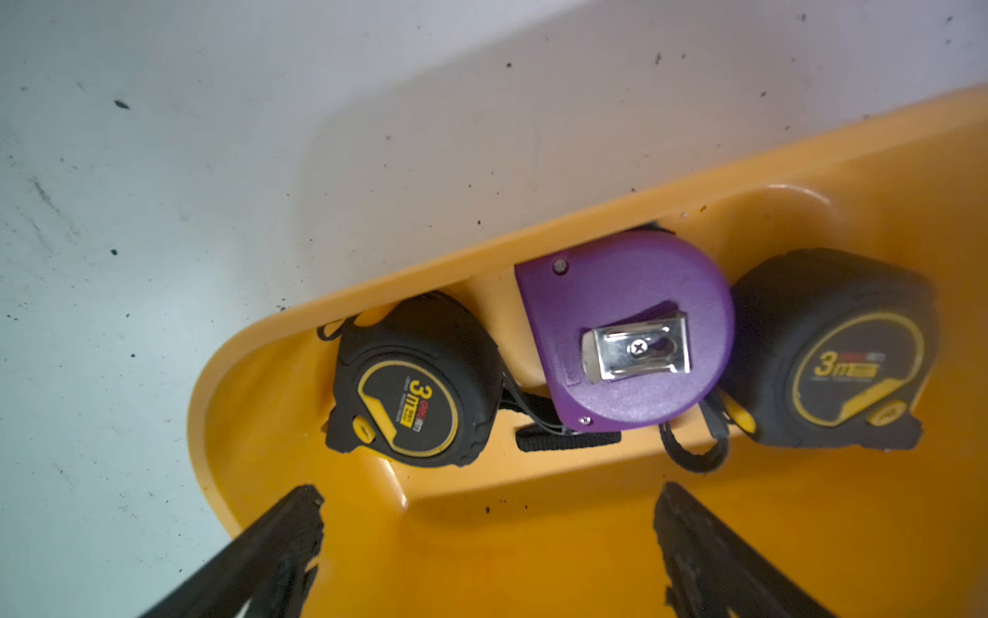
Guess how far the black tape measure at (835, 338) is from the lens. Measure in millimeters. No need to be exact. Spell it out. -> one hundred four millimetres
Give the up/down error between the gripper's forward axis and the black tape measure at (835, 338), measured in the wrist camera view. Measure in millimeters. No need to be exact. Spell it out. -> up thirty-three millimetres
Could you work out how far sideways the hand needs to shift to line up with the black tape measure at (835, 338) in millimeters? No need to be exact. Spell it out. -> right one hundred four millimetres
